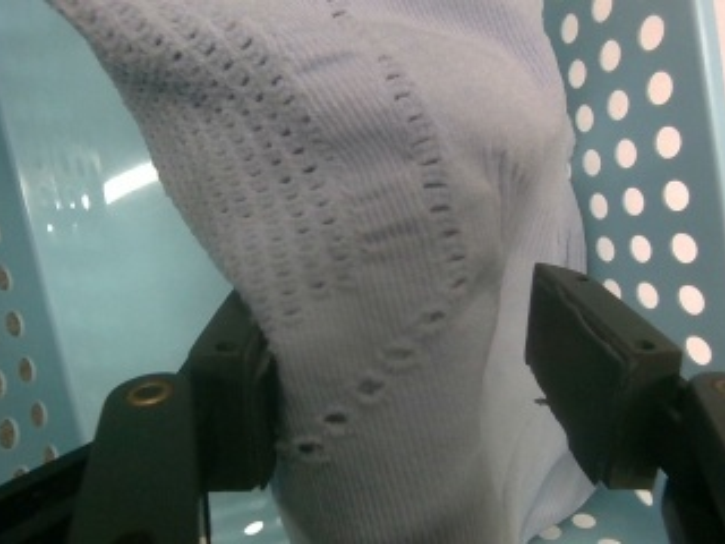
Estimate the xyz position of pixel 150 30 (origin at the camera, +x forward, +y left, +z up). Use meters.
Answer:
(0.072, 0.031, 0.035)

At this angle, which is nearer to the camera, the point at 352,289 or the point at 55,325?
the point at 352,289

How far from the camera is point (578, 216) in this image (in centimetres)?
17.3

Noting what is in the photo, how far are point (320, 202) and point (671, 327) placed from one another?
12.5 centimetres

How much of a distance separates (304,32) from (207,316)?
0.131 meters

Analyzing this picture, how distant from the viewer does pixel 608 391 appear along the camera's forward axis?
74mm

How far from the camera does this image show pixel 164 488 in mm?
52

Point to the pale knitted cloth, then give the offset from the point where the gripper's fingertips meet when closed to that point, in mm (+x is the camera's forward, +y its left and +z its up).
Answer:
(384,216), offset (-42, 7, 16)

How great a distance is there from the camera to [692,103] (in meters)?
0.124

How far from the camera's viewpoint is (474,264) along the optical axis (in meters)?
0.073

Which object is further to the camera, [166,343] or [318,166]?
[166,343]

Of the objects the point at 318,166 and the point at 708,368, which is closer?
the point at 318,166

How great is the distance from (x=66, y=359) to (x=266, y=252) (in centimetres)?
13.8

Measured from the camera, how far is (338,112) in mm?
71

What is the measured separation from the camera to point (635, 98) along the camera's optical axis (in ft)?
0.463

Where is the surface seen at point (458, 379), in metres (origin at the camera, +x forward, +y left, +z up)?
(0.073, -0.014, -0.016)

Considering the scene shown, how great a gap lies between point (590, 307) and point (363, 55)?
0.055 metres

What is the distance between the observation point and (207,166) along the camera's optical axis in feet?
0.254
